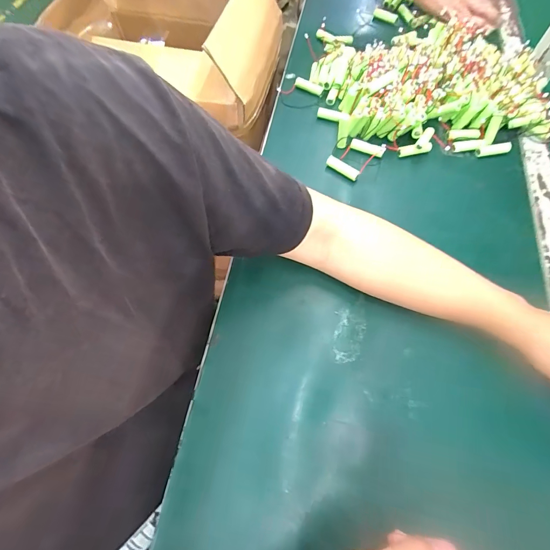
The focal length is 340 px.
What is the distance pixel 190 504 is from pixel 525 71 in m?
0.756

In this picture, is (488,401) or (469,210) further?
(469,210)

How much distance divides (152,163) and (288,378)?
0.847 ft

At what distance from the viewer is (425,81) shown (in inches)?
18.78

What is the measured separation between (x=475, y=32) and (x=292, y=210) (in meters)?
0.522

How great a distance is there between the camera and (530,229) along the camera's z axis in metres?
0.451

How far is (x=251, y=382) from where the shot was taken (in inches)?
14.63

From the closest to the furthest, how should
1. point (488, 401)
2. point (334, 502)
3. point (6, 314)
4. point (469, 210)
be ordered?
point (6, 314) → point (334, 502) → point (488, 401) → point (469, 210)

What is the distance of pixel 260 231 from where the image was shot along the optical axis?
302mm

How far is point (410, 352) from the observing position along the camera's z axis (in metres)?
0.379

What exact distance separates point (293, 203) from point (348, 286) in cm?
13.6

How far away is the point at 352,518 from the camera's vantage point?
31.3 cm

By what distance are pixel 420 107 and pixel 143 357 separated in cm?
48.9

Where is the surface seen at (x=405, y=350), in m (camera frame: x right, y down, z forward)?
(0.149, 0.085, 0.381)

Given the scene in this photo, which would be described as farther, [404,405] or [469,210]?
[469,210]

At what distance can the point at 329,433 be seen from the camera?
34.5cm

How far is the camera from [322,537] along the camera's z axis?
12.13 inches

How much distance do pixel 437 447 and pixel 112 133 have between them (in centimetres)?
39.2

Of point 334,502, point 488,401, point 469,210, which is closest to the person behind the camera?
point 334,502

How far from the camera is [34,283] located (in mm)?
191

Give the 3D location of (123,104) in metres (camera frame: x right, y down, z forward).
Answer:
(-0.089, -0.100, 0.198)

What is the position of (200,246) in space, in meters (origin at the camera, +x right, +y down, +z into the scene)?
(-0.064, -0.025, 0.295)

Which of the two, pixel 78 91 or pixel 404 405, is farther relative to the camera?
pixel 404 405
